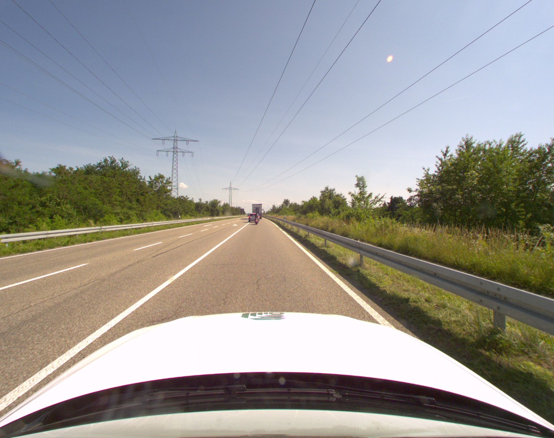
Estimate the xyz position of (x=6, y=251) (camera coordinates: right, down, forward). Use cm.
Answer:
(-1030, 123, 928)

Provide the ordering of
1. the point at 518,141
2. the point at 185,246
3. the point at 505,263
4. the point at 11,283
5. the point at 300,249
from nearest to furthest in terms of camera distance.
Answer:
the point at 11,283
the point at 505,263
the point at 300,249
the point at 185,246
the point at 518,141

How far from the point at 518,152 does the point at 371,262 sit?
72.9 ft

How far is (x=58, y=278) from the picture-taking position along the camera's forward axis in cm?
596

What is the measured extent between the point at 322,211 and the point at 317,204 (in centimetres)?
523

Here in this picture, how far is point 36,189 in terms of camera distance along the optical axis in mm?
28209

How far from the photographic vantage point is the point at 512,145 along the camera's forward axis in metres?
21.7

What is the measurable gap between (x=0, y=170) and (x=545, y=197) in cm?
4194

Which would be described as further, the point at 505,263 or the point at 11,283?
the point at 505,263

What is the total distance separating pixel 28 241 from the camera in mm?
11146

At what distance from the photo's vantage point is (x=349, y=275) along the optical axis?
6.27 meters

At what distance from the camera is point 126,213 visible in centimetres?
3013

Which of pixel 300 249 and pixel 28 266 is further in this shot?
pixel 300 249

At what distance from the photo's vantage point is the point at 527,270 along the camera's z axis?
21.1ft

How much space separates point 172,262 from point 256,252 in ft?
10.6

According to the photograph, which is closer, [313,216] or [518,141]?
[518,141]

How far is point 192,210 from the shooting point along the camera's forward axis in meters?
58.4

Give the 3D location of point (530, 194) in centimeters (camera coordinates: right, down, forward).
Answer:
(1651, -164, 1846)

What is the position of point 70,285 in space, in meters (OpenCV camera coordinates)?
(-4.38, 1.39, 5.28)

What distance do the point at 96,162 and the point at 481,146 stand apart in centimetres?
4999

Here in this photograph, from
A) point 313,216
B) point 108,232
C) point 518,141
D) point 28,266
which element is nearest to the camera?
point 28,266

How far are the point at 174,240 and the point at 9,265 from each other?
716 centimetres

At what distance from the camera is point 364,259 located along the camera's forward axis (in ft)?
25.5
